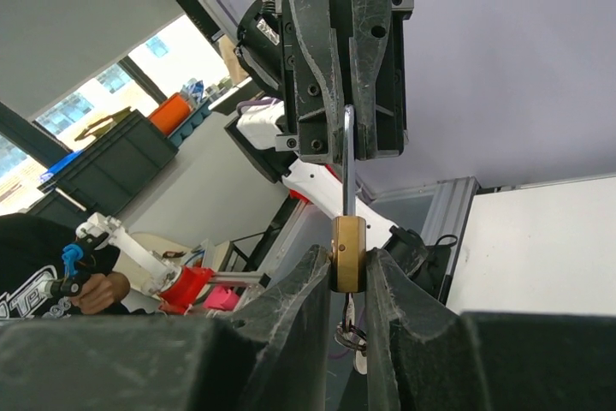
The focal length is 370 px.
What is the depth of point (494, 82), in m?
0.63
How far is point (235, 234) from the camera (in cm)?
252.0
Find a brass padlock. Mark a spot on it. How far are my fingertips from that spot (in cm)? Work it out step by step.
Where the fingertips would meet: at (349, 249), depth ≈ 14.9 cm
Brass padlock: at (349, 224), depth ≈ 13.0 cm
Ahead = object depth − fingertip depth = 13.0 − 14.9 = -1.9 cm
Right of the fingertips ≈ 0.0 cm
Down from the fingertips ≈ -1.1 cm
Straight-line distance = √(ahead² + right² + down²) = √((-1.9)² + 0.0² + (-1.1)²) = 2.2 cm
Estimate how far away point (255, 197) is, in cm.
268.8
